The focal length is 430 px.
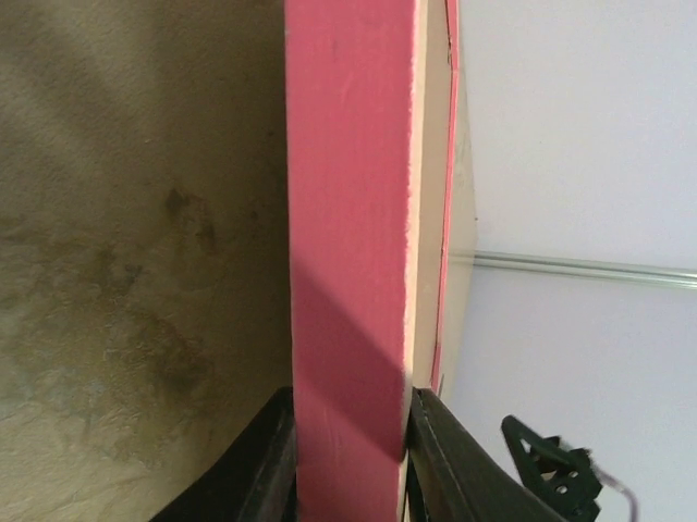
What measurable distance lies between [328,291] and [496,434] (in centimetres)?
82.1

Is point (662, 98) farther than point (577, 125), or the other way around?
point (577, 125)

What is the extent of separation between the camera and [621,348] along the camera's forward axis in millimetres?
798

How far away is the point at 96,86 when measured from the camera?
108 millimetres

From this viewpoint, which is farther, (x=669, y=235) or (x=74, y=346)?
(x=669, y=235)

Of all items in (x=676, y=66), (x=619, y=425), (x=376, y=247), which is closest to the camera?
(x=376, y=247)

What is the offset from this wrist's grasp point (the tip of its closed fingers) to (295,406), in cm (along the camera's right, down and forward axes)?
(-1.1, -0.9, -2.2)

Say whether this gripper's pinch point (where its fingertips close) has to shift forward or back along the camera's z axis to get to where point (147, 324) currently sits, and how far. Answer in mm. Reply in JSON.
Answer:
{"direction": "forward", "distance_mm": 36}

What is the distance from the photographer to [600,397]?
765 mm

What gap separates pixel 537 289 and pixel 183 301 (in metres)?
0.887

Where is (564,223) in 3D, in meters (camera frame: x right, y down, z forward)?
(0.407, -0.074, 0.803)

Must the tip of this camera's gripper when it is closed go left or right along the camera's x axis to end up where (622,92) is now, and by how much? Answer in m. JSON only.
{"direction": "right", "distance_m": 0.357}

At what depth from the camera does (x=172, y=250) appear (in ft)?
0.452

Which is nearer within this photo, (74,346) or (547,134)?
(74,346)

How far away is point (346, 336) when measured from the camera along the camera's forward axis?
0.230 ft

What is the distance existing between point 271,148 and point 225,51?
0.140 feet

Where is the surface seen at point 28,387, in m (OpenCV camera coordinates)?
(-0.077, 0.030, 0.100)

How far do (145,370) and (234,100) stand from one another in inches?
3.93

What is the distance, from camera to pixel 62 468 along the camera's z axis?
0.110 m

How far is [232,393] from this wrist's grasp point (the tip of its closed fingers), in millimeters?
95

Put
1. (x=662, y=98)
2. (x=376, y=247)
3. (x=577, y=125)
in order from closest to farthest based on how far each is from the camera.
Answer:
(x=376, y=247)
(x=662, y=98)
(x=577, y=125)

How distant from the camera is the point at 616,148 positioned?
628 mm

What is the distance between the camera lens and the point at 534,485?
12.94 inches

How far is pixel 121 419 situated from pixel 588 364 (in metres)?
0.864

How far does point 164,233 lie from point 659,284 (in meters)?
0.976

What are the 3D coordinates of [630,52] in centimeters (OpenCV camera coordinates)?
(33.8, -25.4, 50.8)

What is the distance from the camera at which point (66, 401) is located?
10.9cm
